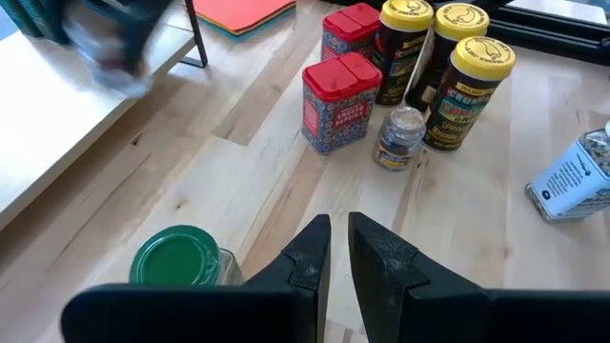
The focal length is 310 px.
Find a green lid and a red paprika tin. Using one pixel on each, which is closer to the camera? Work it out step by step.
Green lid: at (176, 256), depth ≈ 15.3 cm
Red paprika tin: at (341, 80), depth ≈ 27.4 cm
Compare the depths: 15.3 < 27.4
Answer: green lid
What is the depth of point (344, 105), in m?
0.281
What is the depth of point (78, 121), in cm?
28.7
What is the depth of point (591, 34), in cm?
45.8
